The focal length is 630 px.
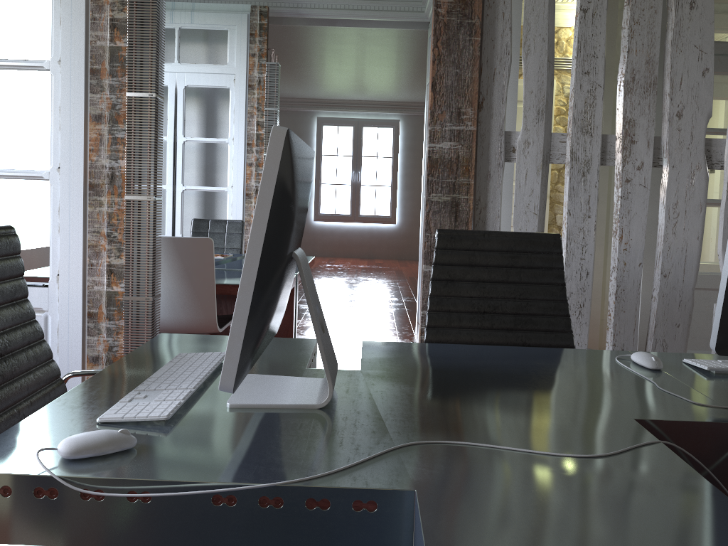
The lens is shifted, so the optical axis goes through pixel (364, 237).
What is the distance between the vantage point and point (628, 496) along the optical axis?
82 cm

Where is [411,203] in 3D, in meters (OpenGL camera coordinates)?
(0.93, 0.66, -12.14)

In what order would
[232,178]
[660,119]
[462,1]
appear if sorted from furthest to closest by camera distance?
[232,178] > [660,119] > [462,1]

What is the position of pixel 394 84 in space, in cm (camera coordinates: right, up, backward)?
(49, 247, -1013)

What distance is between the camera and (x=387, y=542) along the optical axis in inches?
32.5

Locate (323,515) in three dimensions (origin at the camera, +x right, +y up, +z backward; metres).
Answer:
(-0.05, -0.36, -0.82)

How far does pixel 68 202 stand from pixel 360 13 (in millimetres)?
3943

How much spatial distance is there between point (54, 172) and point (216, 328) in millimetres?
997

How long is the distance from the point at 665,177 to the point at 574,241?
0.42 m

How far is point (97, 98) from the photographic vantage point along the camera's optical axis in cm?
245

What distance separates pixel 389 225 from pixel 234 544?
11.4m

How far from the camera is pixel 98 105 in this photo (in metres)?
2.45

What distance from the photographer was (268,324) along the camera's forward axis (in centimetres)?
107

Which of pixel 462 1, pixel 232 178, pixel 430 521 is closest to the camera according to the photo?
pixel 430 521

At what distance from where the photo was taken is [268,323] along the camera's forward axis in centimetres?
107

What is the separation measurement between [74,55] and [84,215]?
63cm

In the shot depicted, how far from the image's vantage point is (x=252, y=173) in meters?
5.58

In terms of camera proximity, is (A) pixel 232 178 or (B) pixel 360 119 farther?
(B) pixel 360 119

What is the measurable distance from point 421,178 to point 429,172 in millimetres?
9820

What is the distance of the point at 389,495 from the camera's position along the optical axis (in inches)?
32.4

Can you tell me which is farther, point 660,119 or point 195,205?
point 195,205

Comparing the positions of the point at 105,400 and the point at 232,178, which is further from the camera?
the point at 232,178

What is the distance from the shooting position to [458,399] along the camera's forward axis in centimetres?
121
